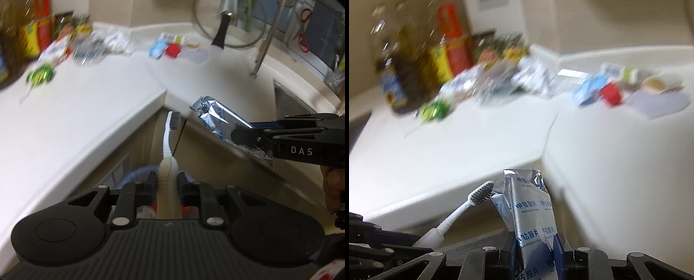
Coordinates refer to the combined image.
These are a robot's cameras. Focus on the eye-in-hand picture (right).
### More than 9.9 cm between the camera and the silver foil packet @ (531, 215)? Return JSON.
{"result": true}

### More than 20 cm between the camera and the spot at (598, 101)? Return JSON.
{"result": true}

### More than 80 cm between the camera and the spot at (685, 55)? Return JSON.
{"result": false}

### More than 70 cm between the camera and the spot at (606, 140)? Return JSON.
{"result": false}

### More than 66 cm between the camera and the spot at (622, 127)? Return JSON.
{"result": false}

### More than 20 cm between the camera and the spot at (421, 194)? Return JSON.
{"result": true}

